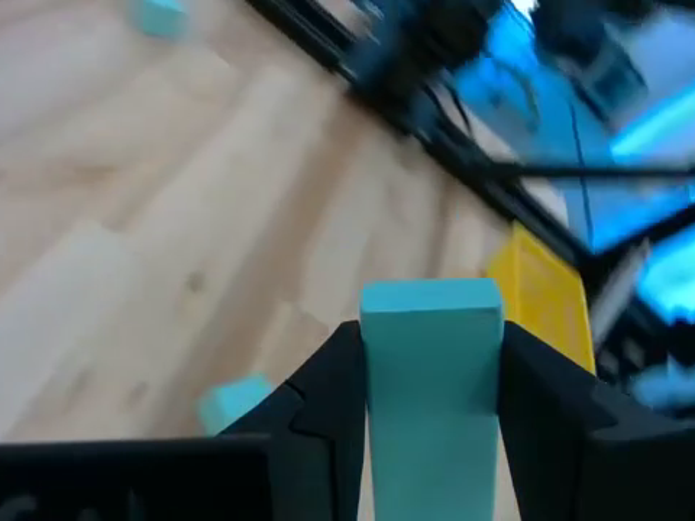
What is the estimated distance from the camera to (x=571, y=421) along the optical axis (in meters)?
0.063

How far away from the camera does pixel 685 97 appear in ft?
11.497

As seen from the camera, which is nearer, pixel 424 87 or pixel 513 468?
pixel 513 468

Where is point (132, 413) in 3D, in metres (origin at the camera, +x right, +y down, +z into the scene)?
(-0.111, 0.080, 0.250)

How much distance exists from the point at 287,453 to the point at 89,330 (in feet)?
0.803

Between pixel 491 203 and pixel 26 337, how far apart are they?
50.5cm

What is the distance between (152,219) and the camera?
0.312m

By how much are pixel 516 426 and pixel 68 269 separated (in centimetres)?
26.1

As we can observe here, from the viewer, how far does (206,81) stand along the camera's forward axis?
40.4 centimetres

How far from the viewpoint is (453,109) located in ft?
2.135

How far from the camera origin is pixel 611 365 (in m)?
0.709

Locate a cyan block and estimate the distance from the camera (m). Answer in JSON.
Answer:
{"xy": [429, 379], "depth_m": 0.093}

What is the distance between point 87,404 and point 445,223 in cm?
37.9

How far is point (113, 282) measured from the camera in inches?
10.92

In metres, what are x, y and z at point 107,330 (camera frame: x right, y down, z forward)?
(-0.130, 0.038, 0.263)

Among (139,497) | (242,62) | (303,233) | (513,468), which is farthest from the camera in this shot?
(242,62)

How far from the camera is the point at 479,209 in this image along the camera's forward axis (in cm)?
57.8

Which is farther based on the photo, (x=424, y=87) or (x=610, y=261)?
(x=610, y=261)
